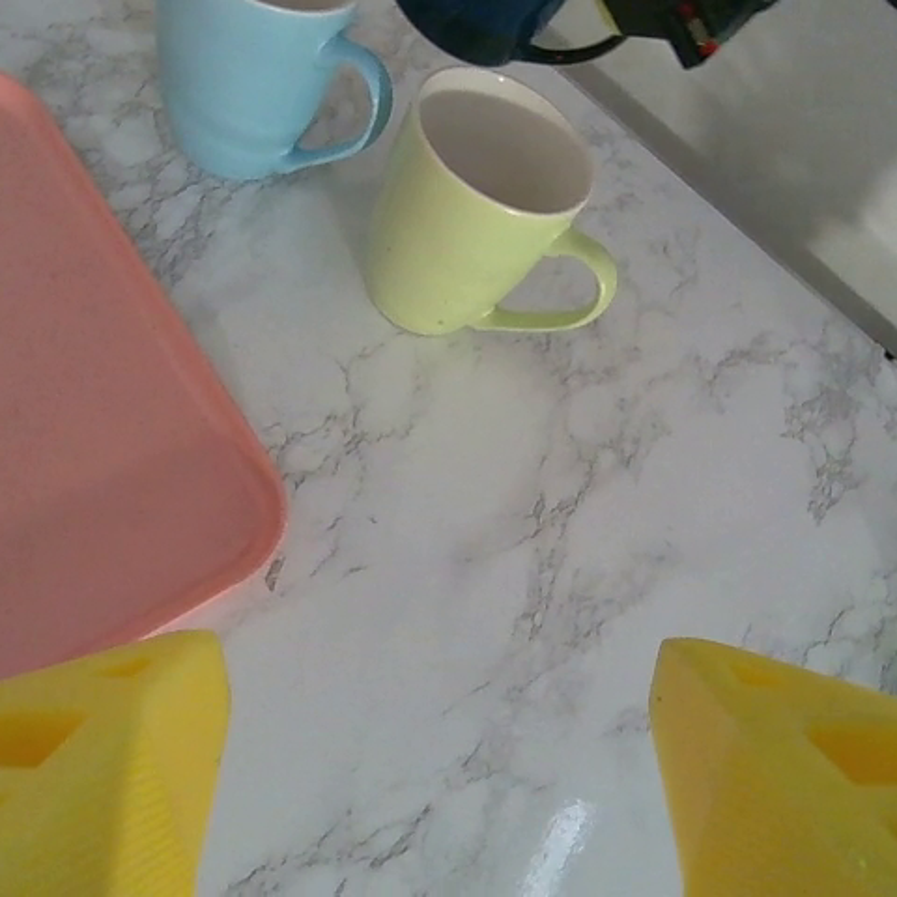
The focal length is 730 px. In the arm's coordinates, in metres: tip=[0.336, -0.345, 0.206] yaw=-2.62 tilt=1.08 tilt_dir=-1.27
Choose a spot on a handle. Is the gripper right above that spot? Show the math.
Handle: pixel (576, 243)
Spot straight below the gripper: (233, 785)
Error right in the image ≈ 0.097 m
Error up in the image ≈ 0.203 m
Image right, in the arm's axes = (cos(yaw), sin(yaw)) = (cos(-2.62), sin(-2.62)) = (-0.867, -0.498)
Image up, in the arm's axes = (-sin(yaw), cos(yaw)) = (0.498, -0.867)
Move = error right × image right + error up × image up = 0.097 × (-0.867, -0.498) + 0.203 × (0.498, -0.867) = (0.017, -0.224) m
Target = tip + move = (0.336, -0.345) + (0.017, -0.224) = (0.353, -0.569) m
Length of the move = √(0.017² + (-0.224)²) = 0.225 m
Lined up (within 0.02 m)? 0.225 ≥ 0.02, so no
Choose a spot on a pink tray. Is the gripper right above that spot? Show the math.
Pink tray: pixel (56, 484)
Spot straight below the gripper: (233, 785)
Error right in the image ≈ -0.079 m
Error up in the image ≈ 0.097 m
Image right, in the arm's axes = (cos(yaw), sin(yaw)) = (cos(-2.62), sin(-2.62)) = (-0.867, -0.498)
Image up, in the arm's axes = (-sin(yaw), cos(yaw)) = (0.498, -0.867)
Move = error right × image right + error up × image up = -0.079 × (-0.867, -0.498) + 0.097 × (0.498, -0.867) = (0.117, -0.045) m
Target = tip + move = (0.336, -0.345) + (0.117, -0.045) = (0.453, -0.390) m
Length of the move = √(0.117² + (-0.045)²) = 0.125 m
Lined up (within 0.02 m)? 0.125 ≥ 0.02, so no
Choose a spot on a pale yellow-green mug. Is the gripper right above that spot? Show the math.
Pale yellow-green mug: pixel (464, 243)
Spot straight below the gripper: (233, 785)
Error right in the image ≈ 0.052 m
Error up in the image ≈ 0.199 m
Image right, in the arm's axes = (cos(yaw), sin(yaw)) = (cos(-2.62), sin(-2.62)) = (-0.867, -0.498)
Image up, in the arm's axes = (-sin(yaw), cos(yaw)) = (0.498, -0.867)
Move = error right × image right + error up × image up = 0.052 × (-0.867, -0.498) + 0.199 × (0.498, -0.867) = (0.054, -0.198) m
Target = tip + move = (0.336, -0.345) + (0.054, -0.198) = (0.390, -0.543) m
Length of the move = √(0.054² + (-0.198)²) = 0.205 m
Lined up (within 0.02 m)? 0.205 ≥ 0.02, so no
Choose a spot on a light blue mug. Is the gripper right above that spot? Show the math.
Light blue mug: pixel (247, 66)
Spot straight below the gripper: (233, 785)
Error right in the image ≈ -0.045 m
Error up in the image ≈ 0.261 m
Image right, in the arm's axes = (cos(yaw), sin(yaw)) = (cos(-2.62), sin(-2.62)) = (-0.867, -0.498)
Image up, in the arm's axes = (-sin(yaw), cos(yaw)) = (0.498, -0.867)
Move = error right × image right + error up × image up = -0.045 × (-0.867, -0.498) + 0.261 × (0.498, -0.867) = (0.169, -0.204) m
Target = tip + move = (0.336, -0.345) + (0.169, -0.204) = (0.505, -0.549) m
Length of the move = √(0.169² + (-0.204)²) = 0.265 m
Lined up (within 0.02 m)? 0.265 ≥ 0.02, so no
